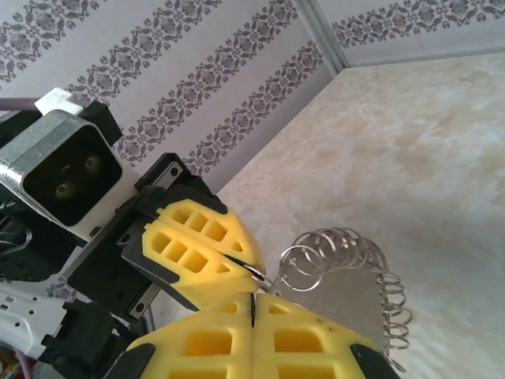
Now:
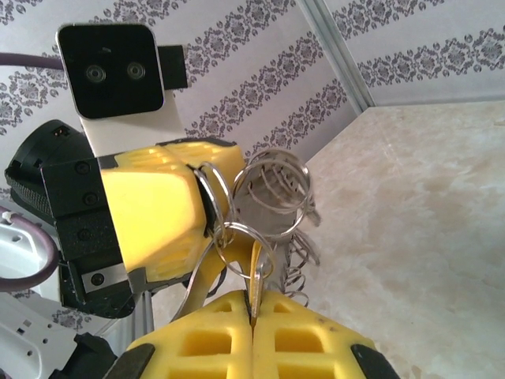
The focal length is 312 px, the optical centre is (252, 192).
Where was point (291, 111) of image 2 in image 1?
[268, 76]
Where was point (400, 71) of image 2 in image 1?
[373, 30]
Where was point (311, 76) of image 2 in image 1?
[285, 39]
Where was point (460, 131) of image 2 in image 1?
[429, 88]
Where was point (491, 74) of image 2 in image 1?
[458, 30]
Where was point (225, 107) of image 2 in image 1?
[201, 74]
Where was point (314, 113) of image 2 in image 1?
[291, 76]
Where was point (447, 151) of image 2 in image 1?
[417, 107]
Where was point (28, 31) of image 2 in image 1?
out of view
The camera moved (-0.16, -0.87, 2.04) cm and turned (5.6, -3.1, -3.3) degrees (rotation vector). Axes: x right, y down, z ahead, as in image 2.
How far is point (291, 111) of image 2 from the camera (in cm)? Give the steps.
Match in image 1: (268, 76)
Lens distortion: small
With the camera's turn undone = (268, 76) rotated by (-5.6, 3.1, 3.3) degrees = (290, 111)
Shift in x = 290 - 291 = -1 px, too small to triangulate
Depth by eye: about 78.2 cm
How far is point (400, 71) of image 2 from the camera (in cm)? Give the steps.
Match in image 1: (373, 30)
Lens distortion: small
With the camera's turn undone = (373, 30) rotated by (-5.6, 3.1, 3.3) degrees = (395, 71)
Shift in x = 395 - 400 = -5 px, too small to triangulate
Depth by eye: about 67.6 cm
